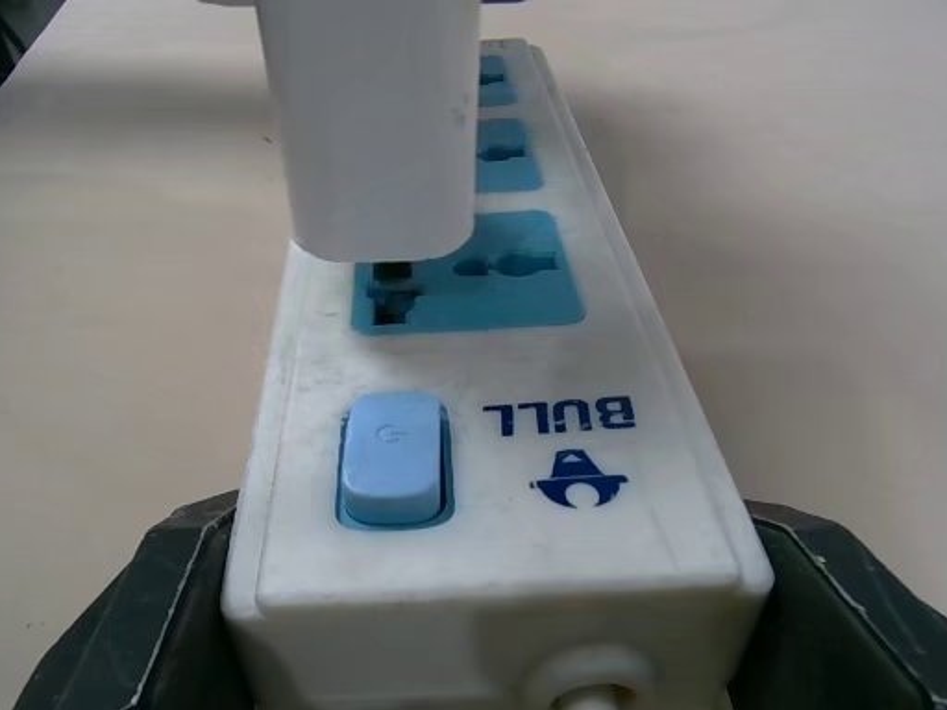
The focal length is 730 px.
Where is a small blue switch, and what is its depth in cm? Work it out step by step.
Location: (389, 472)
Edges: (343, 459), (441, 459)
Apparent span = 441 - 343 = 98 px
Real span: about 1.1 cm
Depth = focal length * real span / apparent span = 730 * 1.1 / 98 = 8.2 cm
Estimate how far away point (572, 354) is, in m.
0.095
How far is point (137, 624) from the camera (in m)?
0.065
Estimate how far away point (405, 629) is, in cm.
7.3
